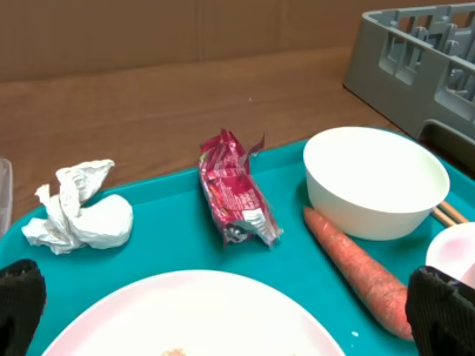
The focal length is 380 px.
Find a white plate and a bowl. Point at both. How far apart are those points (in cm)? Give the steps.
White plate: pixel (206, 313), depth ~ 25.0 cm
Bowl: pixel (379, 181), depth ~ 35.5 cm
Offset across the image ~ 17.3 cm
Depth offset = 35.5 - 25.0 = 10.5 cm
Distance = sqrt(offset across the image**2 + depth offset**2) = sqrt(17.3**2 + 10.5**2) = 20.2 cm
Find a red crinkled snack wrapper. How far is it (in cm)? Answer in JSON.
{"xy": [242, 216], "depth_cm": 32.2}
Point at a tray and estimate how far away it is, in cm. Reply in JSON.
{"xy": [174, 243], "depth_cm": 31.1}
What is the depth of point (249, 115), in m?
0.490
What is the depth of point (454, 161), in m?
0.412
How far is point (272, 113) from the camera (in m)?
0.497
